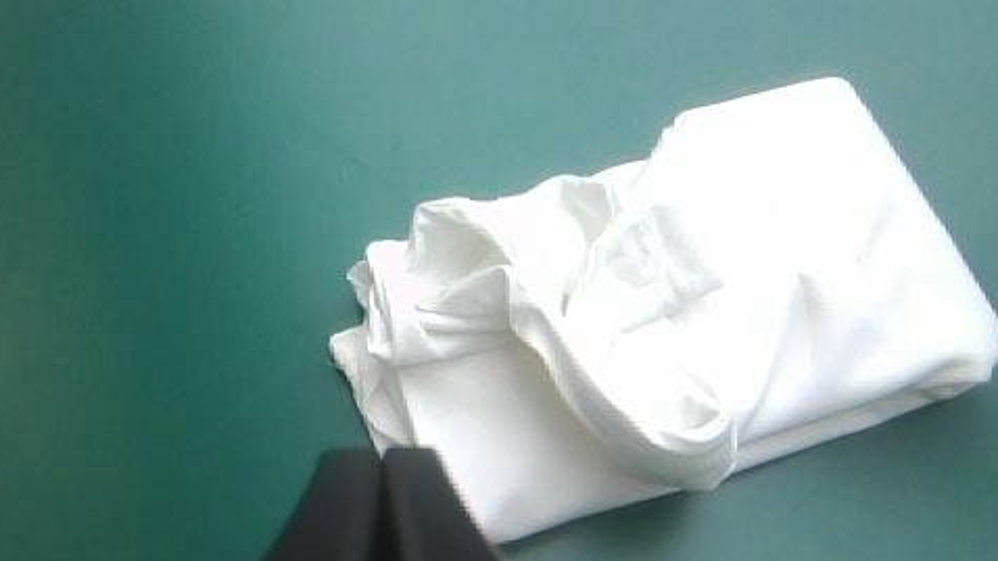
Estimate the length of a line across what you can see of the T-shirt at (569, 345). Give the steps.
Actual size ≈ 27.0 cm
Edges: (361, 419), (936, 216)
Size in pixels = √((936 − 361)² + (419 − 216)²) = 610 px
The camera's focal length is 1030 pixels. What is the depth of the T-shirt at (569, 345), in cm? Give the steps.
Depth = focal length × actual size / size in pixels = 1030 × 27.0 / 610 = 45.6 cm
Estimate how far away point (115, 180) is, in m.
0.54
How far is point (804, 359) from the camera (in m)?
0.45
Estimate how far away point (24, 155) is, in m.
0.55
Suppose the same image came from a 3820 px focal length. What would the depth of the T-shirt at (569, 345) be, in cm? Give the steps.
Depth = focal length × actual size / size in pixels = 3820 × 27.0 / 610 = 169.1 cm
